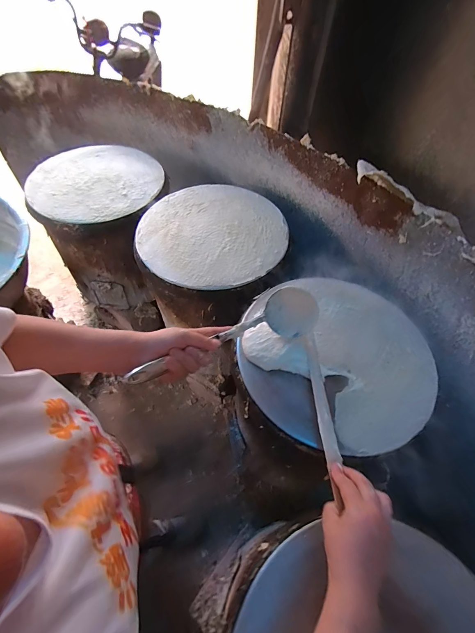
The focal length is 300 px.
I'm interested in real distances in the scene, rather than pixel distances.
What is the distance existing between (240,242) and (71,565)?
2.077ft

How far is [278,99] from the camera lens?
35.97 inches

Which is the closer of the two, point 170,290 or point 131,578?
point 131,578

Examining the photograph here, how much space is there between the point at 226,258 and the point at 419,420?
19.57 inches

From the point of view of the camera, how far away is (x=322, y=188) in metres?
0.783

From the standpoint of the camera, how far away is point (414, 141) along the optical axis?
1.026m

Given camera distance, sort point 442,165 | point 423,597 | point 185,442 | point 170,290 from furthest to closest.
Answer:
point 185,442
point 442,165
point 170,290
point 423,597

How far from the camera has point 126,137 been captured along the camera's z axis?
3.730 feet

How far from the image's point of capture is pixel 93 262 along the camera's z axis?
907 millimetres

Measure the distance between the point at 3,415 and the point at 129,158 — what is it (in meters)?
0.926

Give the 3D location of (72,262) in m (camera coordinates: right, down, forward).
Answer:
(-0.518, -0.169, 0.940)

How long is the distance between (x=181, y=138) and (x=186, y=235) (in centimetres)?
50.0

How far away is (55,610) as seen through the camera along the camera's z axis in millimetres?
190

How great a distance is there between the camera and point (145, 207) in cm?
80.6

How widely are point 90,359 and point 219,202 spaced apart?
1.865 ft

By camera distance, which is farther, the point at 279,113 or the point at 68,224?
the point at 279,113

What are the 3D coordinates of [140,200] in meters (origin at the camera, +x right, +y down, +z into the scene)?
(-0.269, -0.322, 0.831)

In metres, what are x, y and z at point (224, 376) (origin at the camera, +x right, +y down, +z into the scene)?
(-0.046, 0.212, 1.066)

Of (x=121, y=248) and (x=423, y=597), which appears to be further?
(x=121, y=248)

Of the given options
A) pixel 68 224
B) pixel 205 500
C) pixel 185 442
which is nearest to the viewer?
pixel 68 224

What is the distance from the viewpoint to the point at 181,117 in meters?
0.931

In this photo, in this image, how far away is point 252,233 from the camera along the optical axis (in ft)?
2.414

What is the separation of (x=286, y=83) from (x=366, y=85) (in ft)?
3.197
